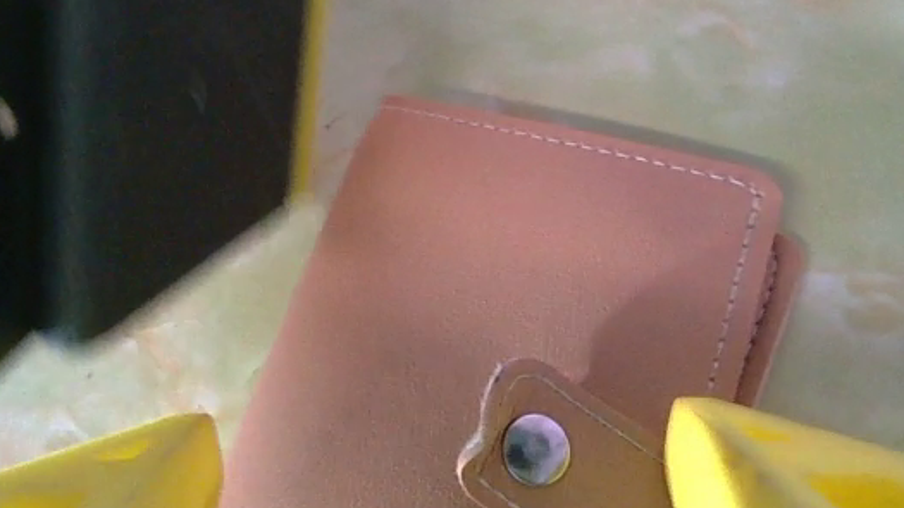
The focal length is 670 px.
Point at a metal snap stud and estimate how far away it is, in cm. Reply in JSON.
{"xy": [534, 443], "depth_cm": 9.9}
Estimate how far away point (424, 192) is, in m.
0.132
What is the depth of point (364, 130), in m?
0.147
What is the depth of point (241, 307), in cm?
14.4
